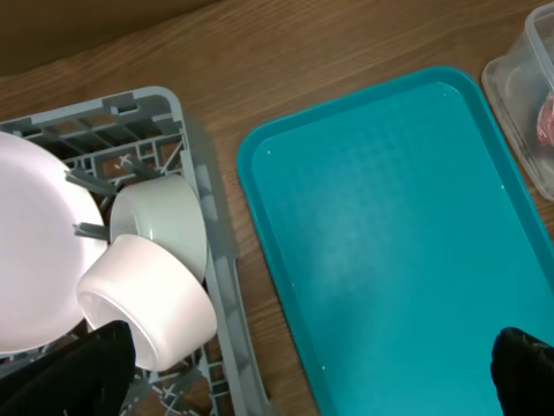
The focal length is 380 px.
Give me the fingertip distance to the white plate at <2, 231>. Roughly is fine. approx. 35 centimetres
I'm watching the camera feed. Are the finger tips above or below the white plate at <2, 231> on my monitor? below
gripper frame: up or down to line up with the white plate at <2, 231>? down
